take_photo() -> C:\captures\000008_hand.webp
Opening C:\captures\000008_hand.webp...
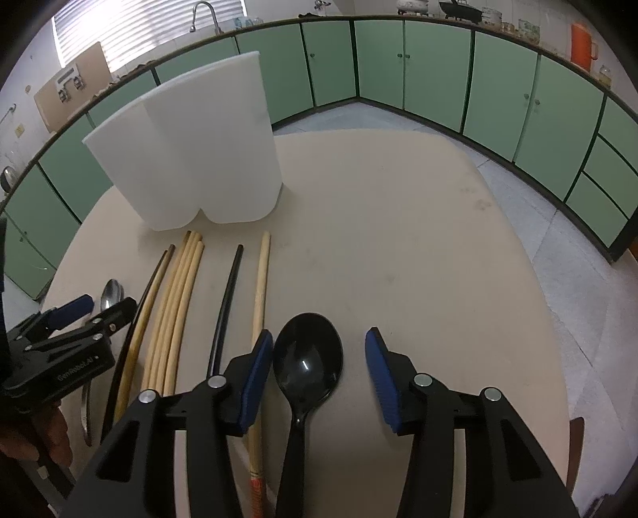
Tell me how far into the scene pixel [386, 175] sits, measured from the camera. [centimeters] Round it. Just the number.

22

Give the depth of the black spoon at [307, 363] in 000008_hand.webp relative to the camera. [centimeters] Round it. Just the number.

12

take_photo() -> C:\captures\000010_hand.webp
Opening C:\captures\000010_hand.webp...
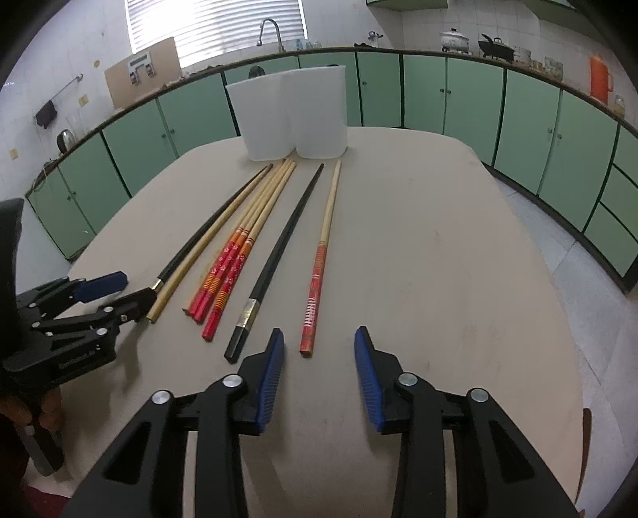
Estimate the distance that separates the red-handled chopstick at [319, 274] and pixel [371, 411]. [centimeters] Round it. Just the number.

10

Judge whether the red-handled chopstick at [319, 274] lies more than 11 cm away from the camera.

yep

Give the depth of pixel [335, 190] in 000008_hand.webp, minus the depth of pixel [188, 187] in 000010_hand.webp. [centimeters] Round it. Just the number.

-9

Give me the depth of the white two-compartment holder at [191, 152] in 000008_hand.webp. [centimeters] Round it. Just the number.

13

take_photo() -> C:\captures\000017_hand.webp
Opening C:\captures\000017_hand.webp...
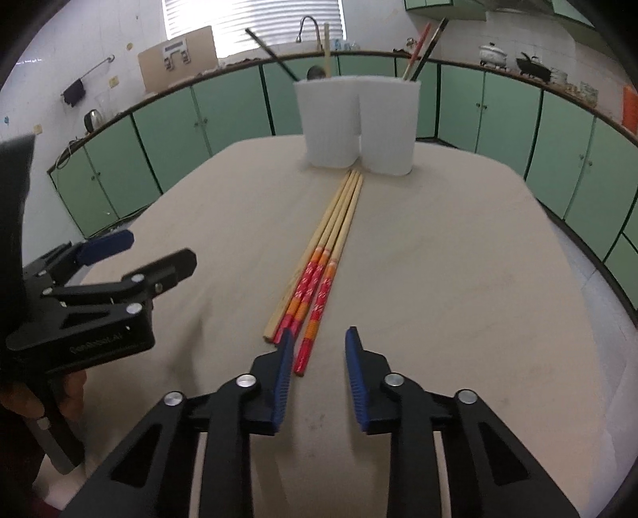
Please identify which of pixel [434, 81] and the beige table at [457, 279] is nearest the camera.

beige table at [457, 279]

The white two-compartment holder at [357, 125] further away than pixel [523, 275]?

yep

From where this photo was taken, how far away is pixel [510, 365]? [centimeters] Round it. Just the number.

11

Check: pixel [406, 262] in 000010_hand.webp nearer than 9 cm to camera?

nope

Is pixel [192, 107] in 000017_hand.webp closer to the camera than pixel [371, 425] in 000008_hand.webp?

nope

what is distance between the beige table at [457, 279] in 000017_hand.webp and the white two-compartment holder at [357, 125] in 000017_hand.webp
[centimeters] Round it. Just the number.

22

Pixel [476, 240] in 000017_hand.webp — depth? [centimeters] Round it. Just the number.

19

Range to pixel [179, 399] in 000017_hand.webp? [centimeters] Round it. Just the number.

6

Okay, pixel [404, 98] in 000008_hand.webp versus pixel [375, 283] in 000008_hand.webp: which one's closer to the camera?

pixel [375, 283] in 000008_hand.webp

